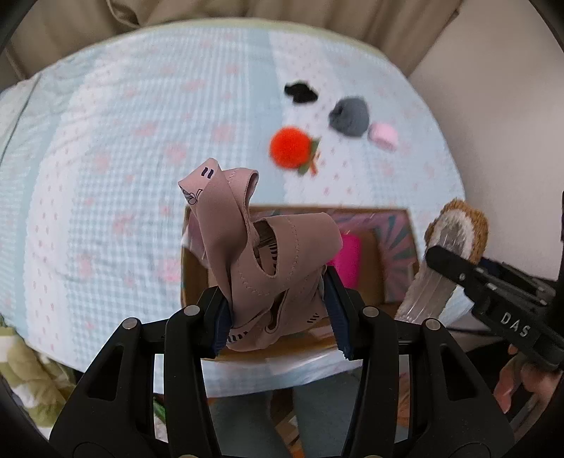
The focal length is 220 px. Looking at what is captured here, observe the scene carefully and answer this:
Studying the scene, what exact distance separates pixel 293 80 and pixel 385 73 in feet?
1.424

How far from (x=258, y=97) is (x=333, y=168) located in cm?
24.3

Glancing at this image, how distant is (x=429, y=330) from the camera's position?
0.062 m

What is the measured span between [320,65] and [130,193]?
632 millimetres

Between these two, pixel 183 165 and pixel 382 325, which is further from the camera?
pixel 183 165

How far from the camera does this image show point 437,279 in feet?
0.428

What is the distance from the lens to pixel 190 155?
1.229ft

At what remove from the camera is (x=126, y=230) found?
0.309 metres

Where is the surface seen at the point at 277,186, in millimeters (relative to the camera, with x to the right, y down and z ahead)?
(-6, -60, 394)

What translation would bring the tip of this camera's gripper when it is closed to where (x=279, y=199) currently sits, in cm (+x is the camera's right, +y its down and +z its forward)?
(-0.2, -7.0, 25.7)

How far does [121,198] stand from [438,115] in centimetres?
106.9

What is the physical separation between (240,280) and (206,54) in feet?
2.169

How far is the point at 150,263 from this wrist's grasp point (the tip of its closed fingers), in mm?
275

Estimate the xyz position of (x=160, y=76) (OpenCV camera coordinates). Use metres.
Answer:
(-0.316, -0.374, 0.414)

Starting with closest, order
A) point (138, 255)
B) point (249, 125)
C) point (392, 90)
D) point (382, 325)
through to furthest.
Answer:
point (382, 325)
point (138, 255)
point (249, 125)
point (392, 90)

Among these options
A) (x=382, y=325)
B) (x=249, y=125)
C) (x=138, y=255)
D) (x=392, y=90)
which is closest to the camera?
(x=382, y=325)

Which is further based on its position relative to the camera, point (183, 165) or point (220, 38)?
point (220, 38)

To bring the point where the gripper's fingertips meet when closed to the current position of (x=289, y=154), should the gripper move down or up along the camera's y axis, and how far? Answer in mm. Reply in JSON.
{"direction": "up", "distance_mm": 154}

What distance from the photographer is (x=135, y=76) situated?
40.1 centimetres

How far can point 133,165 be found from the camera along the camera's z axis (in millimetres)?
342

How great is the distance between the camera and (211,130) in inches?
15.68

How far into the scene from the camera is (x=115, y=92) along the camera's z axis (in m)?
0.377

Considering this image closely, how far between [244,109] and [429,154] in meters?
0.546

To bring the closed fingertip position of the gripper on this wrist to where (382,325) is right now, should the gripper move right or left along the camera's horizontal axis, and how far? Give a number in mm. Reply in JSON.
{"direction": "right", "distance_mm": 39}

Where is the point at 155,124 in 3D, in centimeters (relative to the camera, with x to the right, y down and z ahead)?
(-26.7, -20.3, 37.5)

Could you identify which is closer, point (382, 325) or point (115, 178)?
point (382, 325)

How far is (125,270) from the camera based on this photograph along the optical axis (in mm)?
289
